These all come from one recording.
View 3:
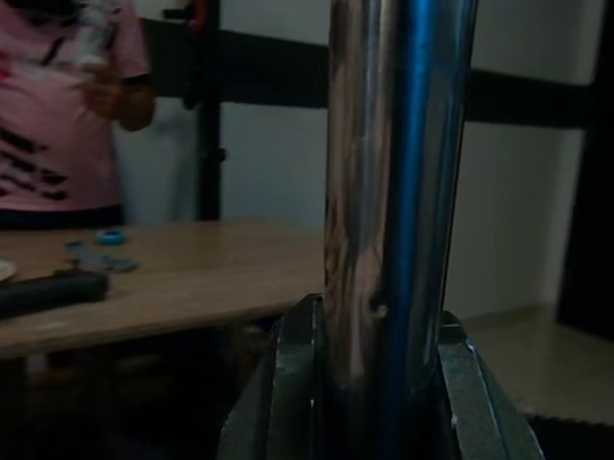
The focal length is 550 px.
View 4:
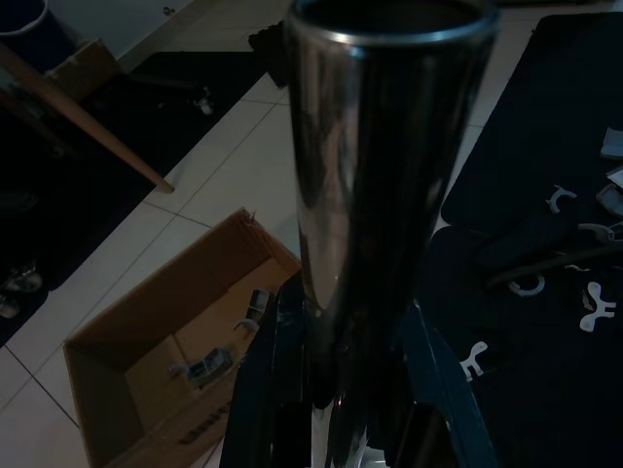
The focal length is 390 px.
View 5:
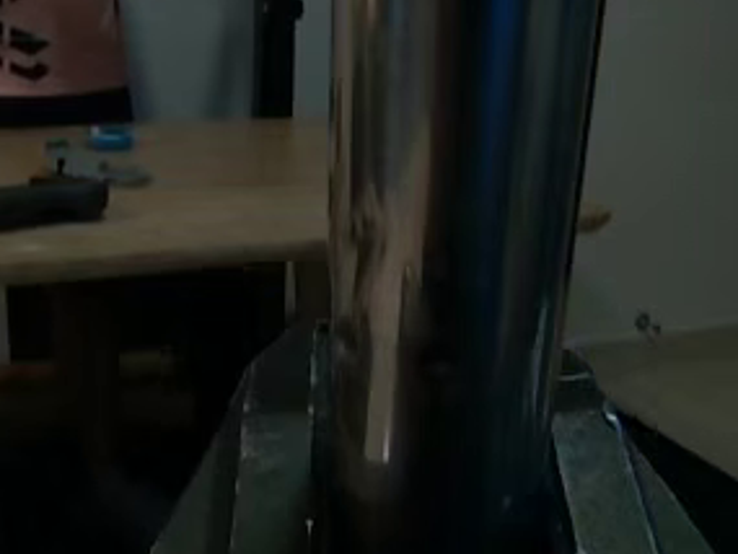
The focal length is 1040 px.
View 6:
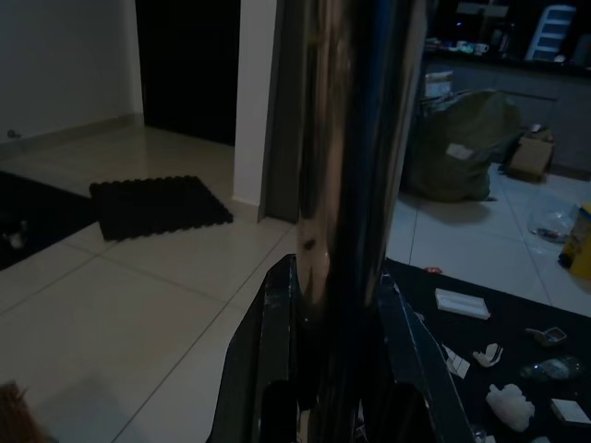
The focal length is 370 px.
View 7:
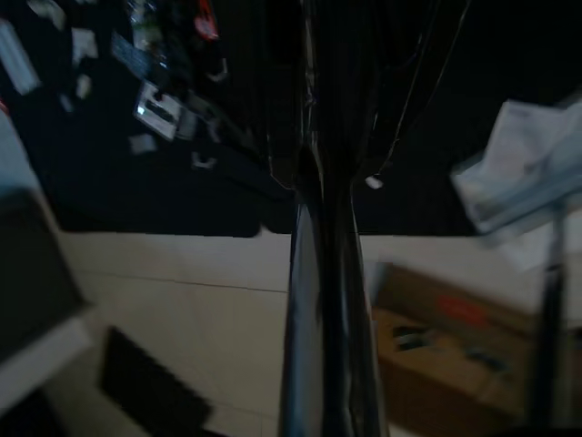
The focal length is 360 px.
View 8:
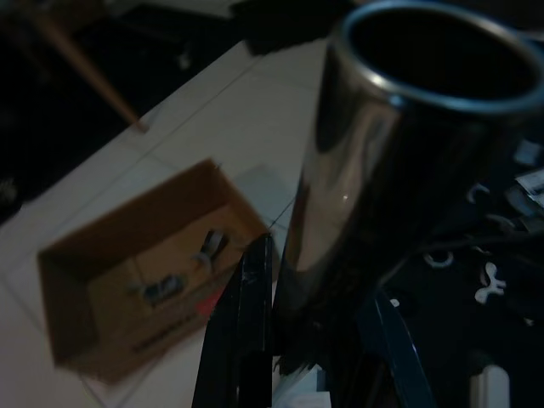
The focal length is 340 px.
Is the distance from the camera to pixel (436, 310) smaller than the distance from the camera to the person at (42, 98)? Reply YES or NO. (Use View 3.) YES
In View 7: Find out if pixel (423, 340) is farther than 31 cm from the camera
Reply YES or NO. YES
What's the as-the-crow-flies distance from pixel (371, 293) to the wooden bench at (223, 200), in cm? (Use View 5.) Close to 91.9 cm.
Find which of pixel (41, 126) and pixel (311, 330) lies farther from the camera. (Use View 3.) Pixel (41, 126).
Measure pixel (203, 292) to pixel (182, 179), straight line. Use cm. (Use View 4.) Close to 46.8 cm.
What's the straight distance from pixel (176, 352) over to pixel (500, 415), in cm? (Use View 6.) Around 76.1 cm.
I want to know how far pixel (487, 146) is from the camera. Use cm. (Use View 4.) About 85.1 cm.
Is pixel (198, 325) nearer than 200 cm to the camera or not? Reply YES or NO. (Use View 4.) YES
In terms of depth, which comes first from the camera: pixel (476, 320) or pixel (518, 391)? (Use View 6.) Pixel (518, 391) is the nearer one.
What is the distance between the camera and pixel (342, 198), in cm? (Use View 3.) That's 7.0 cm.
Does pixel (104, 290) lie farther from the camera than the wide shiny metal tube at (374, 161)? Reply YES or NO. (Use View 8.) YES
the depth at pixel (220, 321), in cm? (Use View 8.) 7.2 cm from the camera.
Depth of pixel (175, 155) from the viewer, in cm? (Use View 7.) Close to 84.8 cm.
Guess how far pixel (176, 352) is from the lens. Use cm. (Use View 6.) About 90.2 cm.
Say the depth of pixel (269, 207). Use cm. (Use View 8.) About 82.8 cm from the camera.
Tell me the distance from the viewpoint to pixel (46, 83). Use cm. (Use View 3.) It's about 103.1 cm away.
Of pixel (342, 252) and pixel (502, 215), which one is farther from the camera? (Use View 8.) Pixel (502, 215) is the more distant one.
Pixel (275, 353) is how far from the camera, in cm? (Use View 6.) Approximately 6.5 cm.
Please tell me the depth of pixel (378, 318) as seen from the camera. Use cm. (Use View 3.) I'd estimate 6.9 cm.
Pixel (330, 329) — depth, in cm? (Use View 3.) The depth is 7.5 cm.
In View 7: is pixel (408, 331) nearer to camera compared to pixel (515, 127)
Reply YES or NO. NO
